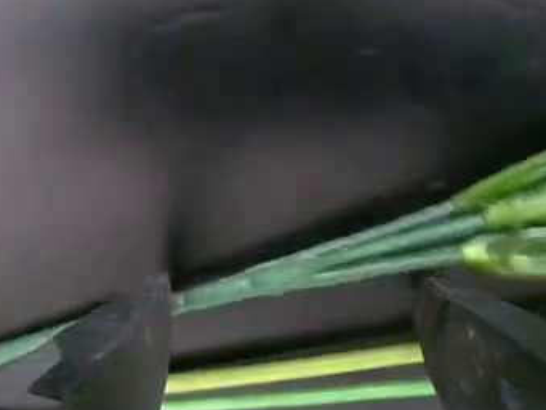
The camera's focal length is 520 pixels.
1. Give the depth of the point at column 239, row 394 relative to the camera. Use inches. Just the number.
5.1
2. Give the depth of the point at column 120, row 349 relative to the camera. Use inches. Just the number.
2.8
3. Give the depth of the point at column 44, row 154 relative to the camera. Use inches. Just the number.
3.8
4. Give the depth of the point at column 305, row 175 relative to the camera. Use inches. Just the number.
3.9
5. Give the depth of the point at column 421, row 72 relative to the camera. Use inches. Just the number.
3.5
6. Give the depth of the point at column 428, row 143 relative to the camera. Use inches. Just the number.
3.8
